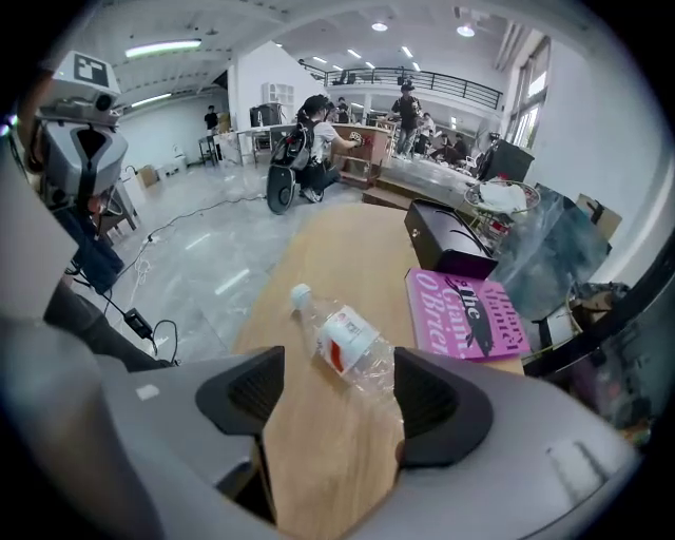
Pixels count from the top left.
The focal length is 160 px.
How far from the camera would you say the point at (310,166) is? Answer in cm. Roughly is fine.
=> About 121cm
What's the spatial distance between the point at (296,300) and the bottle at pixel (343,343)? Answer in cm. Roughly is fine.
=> About 9cm
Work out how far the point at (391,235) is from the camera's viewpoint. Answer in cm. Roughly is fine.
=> About 40cm
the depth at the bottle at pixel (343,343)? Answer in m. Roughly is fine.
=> About 0.15m
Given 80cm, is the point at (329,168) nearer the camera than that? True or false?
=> False
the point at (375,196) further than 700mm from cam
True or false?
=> True
